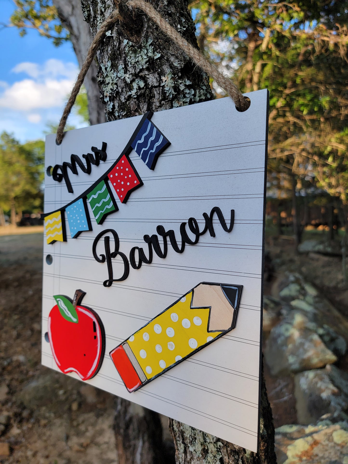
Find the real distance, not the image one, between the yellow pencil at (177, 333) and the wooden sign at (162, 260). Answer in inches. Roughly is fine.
Roughly 3 inches
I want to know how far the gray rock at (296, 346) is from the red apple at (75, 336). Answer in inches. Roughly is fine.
Roughly 35 inches
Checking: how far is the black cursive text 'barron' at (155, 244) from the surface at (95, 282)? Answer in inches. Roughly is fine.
Roughly 4 inches
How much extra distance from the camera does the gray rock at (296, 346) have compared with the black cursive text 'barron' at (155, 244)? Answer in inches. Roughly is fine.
Roughly 30 inches
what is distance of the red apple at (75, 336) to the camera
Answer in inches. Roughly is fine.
Roughly 16 inches
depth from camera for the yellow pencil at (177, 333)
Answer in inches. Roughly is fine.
Roughly 13 inches
